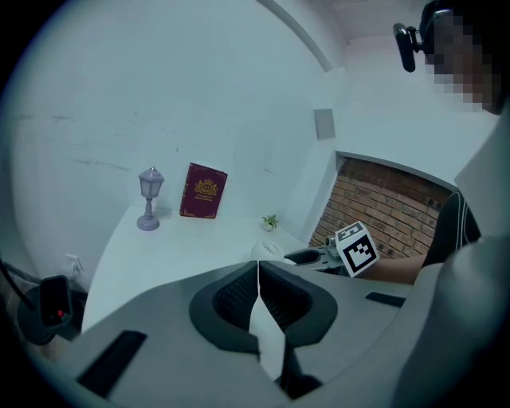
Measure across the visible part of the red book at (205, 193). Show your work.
Real size ≈ 15.4 cm
Opposite edges: (184, 188), (220, 197)
Size in pixels = sqrt((220 - 184)^2 + (197 - 188)^2) = 37 px
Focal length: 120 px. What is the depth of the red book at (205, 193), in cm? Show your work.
Depth = focal length * real size / size in pixels = 120 * 15.4 / 37 = 49.9 cm
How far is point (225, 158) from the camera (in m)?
0.517
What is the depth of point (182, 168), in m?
0.434
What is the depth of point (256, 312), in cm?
20.4
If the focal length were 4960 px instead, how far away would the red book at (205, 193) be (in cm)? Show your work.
Depth = focal length * real size / size in pixels = 4960 * 15.4 / 37 = 2064.4 cm
